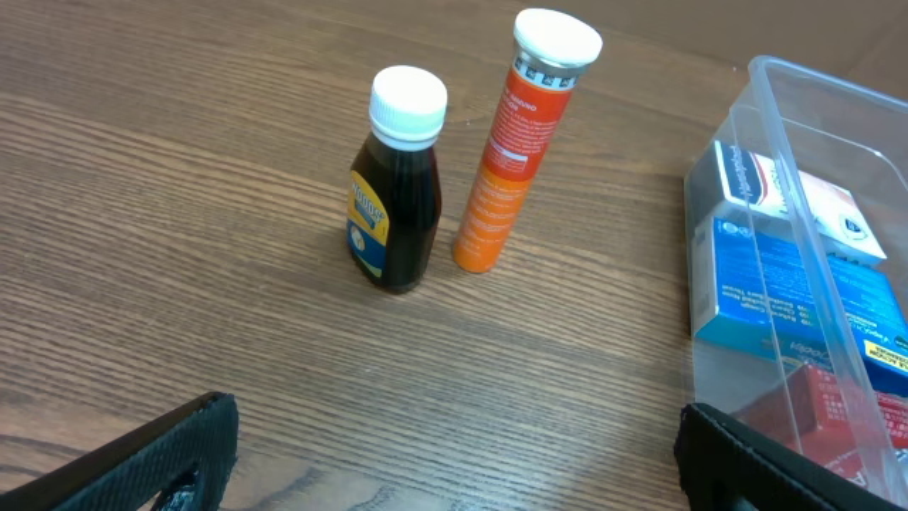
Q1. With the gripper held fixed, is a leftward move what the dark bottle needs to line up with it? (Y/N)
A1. N

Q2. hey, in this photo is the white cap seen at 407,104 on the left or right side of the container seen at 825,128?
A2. left

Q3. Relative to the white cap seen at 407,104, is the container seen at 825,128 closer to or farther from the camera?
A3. farther

